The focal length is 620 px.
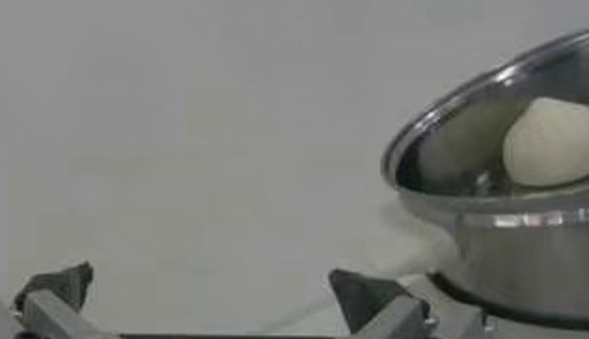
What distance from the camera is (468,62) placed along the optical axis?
0.737 meters

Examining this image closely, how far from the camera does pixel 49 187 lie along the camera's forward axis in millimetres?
707

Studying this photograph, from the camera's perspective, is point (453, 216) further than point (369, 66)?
No

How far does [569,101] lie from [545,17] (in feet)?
0.806

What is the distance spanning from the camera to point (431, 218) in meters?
0.381

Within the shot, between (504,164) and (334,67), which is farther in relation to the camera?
(334,67)

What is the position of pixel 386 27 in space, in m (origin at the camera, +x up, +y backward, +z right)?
(0.162, -0.717, 0.101)

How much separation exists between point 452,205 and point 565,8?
1.584ft

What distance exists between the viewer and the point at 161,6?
681mm

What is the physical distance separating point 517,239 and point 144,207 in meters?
0.489

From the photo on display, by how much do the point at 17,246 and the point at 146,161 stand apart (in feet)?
0.639

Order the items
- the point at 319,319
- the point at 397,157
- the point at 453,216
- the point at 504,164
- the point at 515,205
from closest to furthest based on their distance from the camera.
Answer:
the point at 515,205 < the point at 453,216 < the point at 397,157 < the point at 504,164 < the point at 319,319

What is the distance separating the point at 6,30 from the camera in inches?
26.15

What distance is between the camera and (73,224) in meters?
0.720

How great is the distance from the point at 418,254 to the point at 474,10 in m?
0.437

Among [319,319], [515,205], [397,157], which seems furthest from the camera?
[319,319]

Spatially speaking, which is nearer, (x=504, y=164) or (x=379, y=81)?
(x=504, y=164)

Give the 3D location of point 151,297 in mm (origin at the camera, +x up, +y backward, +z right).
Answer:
(-157, -748, -176)

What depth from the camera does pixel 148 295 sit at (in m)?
0.747

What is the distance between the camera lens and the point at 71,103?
0.691 m

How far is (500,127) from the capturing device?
1.739 feet

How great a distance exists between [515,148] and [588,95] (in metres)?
0.079

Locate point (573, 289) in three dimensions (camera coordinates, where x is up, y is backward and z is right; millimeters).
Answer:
(-57, -326, 131)
